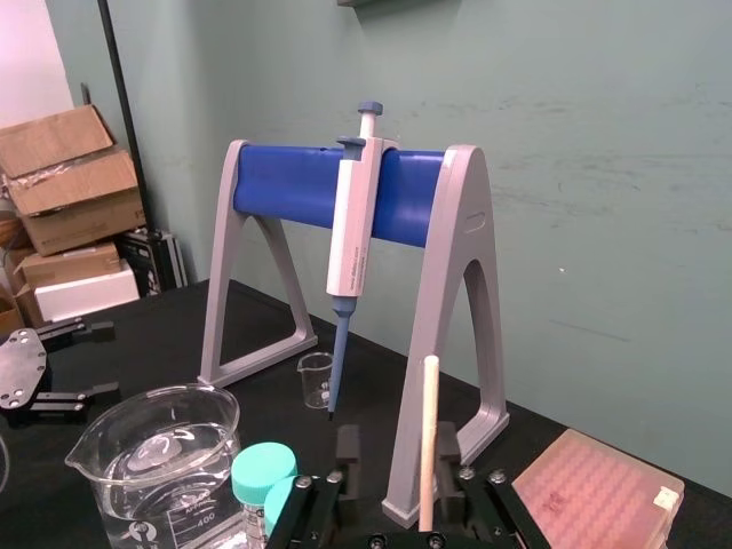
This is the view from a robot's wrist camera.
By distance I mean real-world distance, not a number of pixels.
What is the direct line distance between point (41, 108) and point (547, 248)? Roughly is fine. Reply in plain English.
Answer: They're about 2526 millimetres apart.
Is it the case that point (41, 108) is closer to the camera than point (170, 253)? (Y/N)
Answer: N.
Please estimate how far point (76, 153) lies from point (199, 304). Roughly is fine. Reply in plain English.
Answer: It comes to 1196 millimetres.
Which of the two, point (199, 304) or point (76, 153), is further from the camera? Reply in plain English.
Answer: Point (76, 153) is further away.
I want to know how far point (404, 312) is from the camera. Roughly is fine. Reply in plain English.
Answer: Roughly 968 millimetres from the viewpoint.
